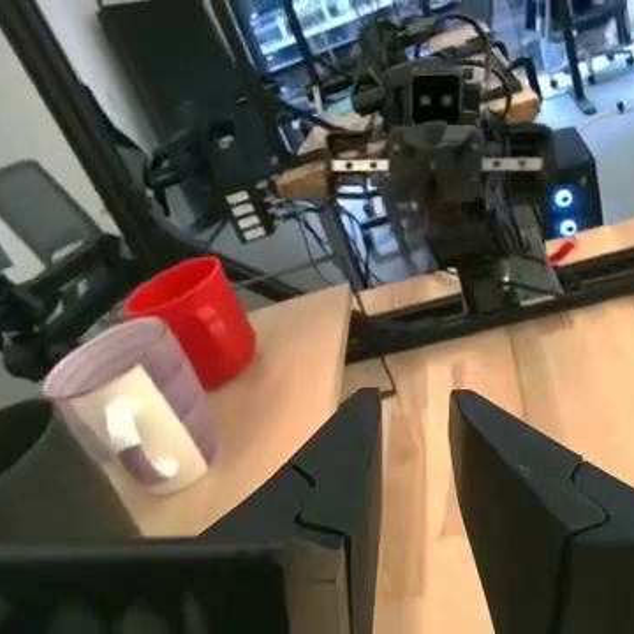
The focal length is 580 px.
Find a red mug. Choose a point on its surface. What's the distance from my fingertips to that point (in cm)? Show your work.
Where the fingertips would meet: at (430, 413), depth ≈ 10.9 cm
Red mug: at (194, 317), depth ≈ 44.8 cm
Forward = object depth - fingertip depth = 44.8 - 10.9 = 33.9 cm
Right of the fingertips ≈ -15.1 cm
Down from the fingertips ≈ -1.7 cm
Straight-line distance = sqrt(forward^2 + right^2 + down^2) = sqrt(33.9^2 + (-15.1)^2 + (-1.7)^2) = 37.1 cm
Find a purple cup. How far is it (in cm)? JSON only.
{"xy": [131, 414], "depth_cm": 33.4}
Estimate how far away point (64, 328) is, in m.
0.813
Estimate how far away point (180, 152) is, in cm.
190.7
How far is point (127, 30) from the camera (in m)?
3.719
